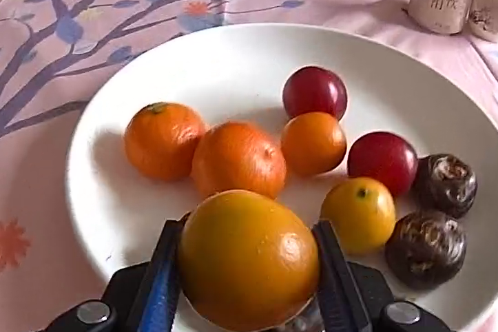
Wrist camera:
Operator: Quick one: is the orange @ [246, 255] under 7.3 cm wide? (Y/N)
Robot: Y.
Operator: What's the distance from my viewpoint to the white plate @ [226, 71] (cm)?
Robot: 29.9 cm.
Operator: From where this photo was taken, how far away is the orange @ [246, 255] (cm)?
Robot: Roughly 9.5 cm from the viewpoint.
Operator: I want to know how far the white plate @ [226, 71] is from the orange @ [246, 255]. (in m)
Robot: Roughly 0.217 m.
